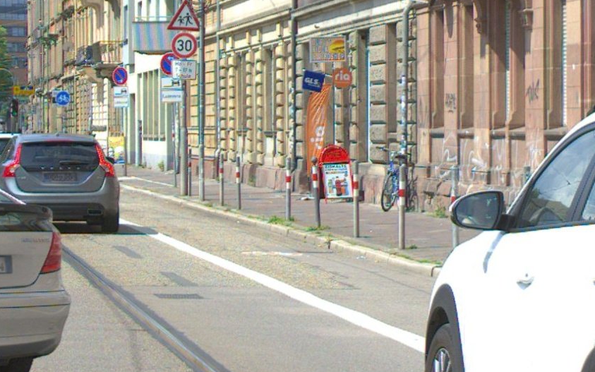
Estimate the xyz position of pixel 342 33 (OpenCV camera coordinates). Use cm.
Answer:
(95, -319, 5082)

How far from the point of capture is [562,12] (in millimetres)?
33175

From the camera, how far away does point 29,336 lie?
1264 cm

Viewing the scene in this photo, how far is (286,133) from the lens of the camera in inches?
2348

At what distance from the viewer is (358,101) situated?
48799 mm

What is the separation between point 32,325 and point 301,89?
43.9 meters

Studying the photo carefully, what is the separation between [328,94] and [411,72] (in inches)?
381

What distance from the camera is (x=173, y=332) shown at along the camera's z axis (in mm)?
18141

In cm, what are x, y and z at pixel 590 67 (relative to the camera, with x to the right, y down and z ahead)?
(384, -154, 3184)

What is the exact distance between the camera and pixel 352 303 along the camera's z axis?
21.1 meters

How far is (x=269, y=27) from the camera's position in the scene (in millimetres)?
61402

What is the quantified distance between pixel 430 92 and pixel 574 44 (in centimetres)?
866

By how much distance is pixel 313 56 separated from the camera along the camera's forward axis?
179 ft

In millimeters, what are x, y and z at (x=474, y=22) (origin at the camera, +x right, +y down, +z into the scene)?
(2814, -2589, 38573)

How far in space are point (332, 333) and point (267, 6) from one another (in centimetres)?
4491

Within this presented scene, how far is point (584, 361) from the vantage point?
7.95 m
